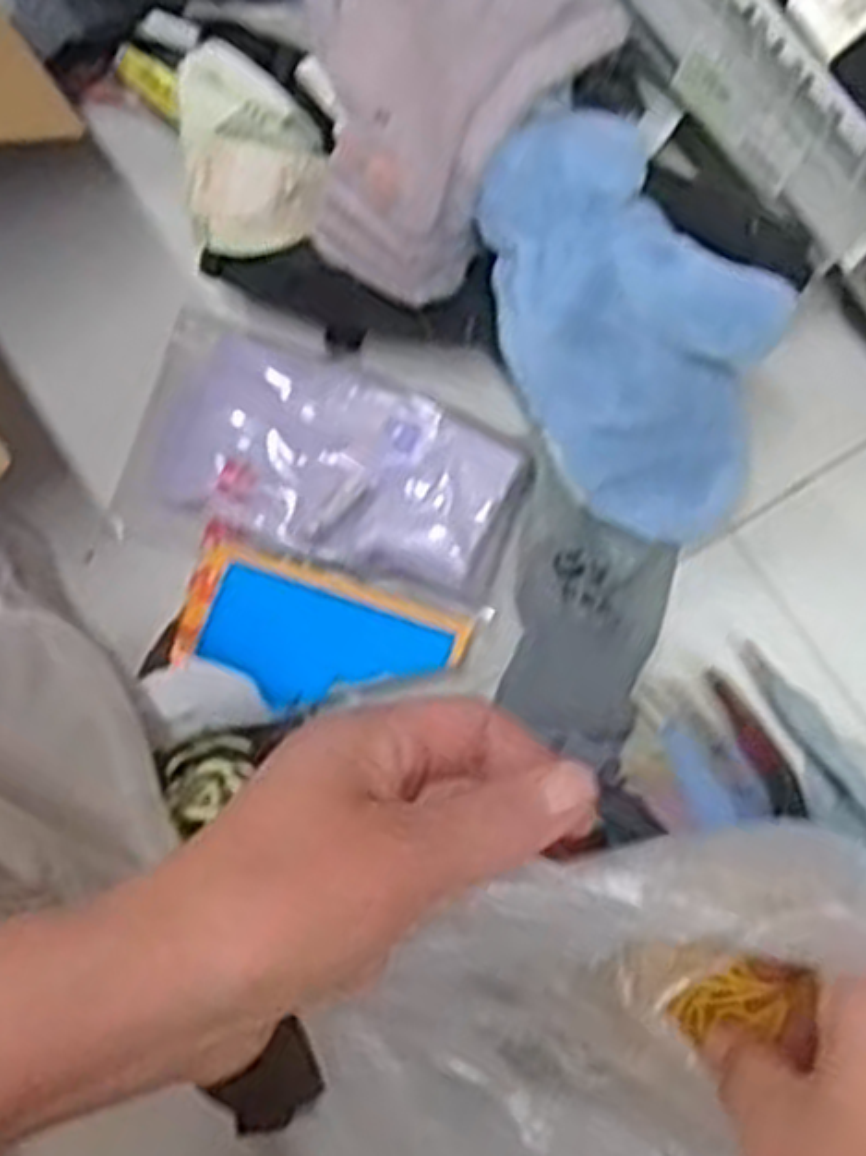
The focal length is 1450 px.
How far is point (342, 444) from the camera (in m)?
0.757
